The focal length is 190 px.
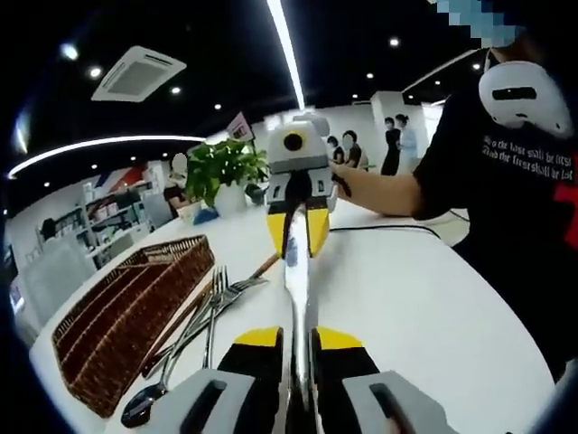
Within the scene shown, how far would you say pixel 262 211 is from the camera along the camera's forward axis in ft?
2.12

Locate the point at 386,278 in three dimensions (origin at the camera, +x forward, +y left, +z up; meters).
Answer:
(0.191, -0.096, -0.048)

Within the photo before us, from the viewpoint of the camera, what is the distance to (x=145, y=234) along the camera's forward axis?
7.349 ft

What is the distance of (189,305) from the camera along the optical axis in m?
0.20

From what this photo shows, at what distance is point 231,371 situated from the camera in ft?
0.18

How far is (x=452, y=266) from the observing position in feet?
0.57

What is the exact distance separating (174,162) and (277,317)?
160.9 cm

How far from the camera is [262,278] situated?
24.4cm

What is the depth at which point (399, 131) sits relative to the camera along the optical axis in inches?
99.55

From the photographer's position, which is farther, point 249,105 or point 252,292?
point 249,105

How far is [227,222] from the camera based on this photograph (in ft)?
2.00

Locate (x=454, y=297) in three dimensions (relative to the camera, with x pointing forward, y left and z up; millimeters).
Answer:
(132, -150, -60)

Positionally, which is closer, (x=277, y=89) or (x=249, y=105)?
(x=277, y=89)

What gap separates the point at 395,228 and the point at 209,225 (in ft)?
1.95

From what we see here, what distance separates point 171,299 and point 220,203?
555mm

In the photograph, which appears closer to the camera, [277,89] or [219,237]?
[219,237]

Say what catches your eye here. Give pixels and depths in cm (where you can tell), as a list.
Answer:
- white table [406,308]: 14.4 cm
- black cable [398,226]
- silver knife [296,272]: 14.1 cm
- spoon [144,407]
- forks [217,289]: 23.1 cm
- potted plant [221,168]: 61.0 cm

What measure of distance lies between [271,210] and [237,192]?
56.9cm
